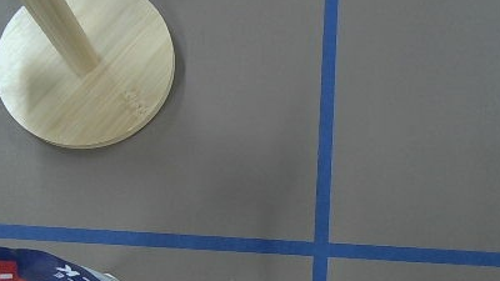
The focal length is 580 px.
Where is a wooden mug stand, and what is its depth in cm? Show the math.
Location: (84, 65)
Endpoints: (0, 42), (159, 14)
Apparent span = √((159 − 0)² + (42 − 14)²) = 161 px
Actual span ≈ 11.6 cm
Distance = focal length × actual span ÷ apparent span = 580 × 11.6 ÷ 161 = 41.8 cm
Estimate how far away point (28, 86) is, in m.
0.41
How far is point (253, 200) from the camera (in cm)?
40.9
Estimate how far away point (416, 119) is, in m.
0.42
